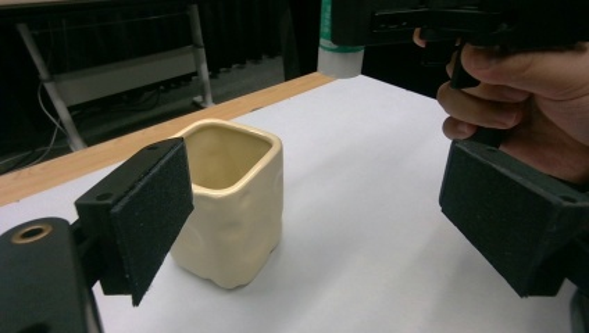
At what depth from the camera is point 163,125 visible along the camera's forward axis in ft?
1.649

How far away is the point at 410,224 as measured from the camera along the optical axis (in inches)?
12.00

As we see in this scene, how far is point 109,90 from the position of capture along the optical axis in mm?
1571

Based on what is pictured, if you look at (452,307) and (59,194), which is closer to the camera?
(452,307)

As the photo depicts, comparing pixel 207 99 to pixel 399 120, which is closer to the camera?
pixel 399 120

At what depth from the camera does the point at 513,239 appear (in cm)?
7.5

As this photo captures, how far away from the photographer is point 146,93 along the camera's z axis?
213.0 cm

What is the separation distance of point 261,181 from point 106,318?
0.530 feet

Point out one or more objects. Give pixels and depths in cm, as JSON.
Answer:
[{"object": "cup", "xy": [232, 201], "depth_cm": 18.5}, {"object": "glue stick", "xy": [341, 63], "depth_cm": 16.4}]

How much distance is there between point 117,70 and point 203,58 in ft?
1.516

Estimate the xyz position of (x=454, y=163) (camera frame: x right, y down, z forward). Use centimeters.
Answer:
(5.1, -0.1, 9.5)

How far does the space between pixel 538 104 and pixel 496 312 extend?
161mm

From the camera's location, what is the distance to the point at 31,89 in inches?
56.82

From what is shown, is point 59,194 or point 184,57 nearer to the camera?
point 59,194

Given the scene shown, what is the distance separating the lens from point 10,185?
1.231 feet

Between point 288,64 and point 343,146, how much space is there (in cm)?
131.1

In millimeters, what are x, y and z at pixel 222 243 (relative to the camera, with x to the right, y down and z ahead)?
(-48, 52, 203)

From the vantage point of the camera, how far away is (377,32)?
14.3cm
